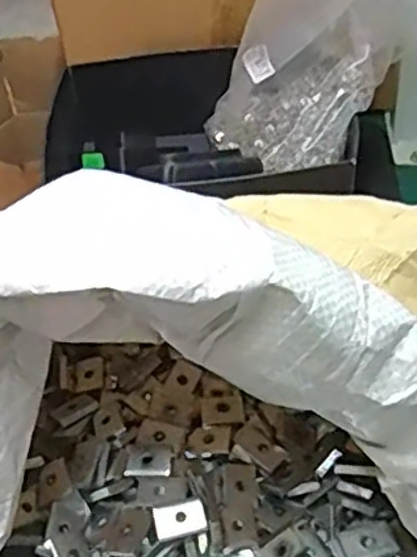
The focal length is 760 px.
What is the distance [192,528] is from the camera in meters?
0.410

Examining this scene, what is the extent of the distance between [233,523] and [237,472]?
0.113 ft

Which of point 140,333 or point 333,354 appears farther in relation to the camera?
point 140,333

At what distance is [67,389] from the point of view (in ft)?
1.607

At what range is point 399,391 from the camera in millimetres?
318

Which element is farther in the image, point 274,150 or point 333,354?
point 274,150

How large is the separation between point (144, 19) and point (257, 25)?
0.157 meters

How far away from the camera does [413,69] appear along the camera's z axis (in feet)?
2.211

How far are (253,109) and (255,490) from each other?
0.380m

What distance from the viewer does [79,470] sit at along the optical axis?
435 millimetres

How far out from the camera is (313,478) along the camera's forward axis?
17.06 inches

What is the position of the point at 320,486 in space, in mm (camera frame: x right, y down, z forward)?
(65, 120, 433)

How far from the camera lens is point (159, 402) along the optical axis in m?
0.478

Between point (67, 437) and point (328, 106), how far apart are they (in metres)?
0.346

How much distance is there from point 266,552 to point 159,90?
1.517ft

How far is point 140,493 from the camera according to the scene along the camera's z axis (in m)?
0.428

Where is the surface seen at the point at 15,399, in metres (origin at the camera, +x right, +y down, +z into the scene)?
(-0.091, 0.057, 0.351)

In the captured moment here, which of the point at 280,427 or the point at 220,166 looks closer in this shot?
the point at 280,427

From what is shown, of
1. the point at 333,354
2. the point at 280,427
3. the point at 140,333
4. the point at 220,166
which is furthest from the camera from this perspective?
the point at 220,166

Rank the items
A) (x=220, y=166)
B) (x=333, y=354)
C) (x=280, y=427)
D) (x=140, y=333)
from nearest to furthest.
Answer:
(x=333, y=354) < (x=140, y=333) < (x=280, y=427) < (x=220, y=166)

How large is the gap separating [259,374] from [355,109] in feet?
1.162

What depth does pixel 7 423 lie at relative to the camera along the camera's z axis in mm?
348

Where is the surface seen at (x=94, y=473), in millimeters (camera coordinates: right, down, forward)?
(-67, 113, 431)
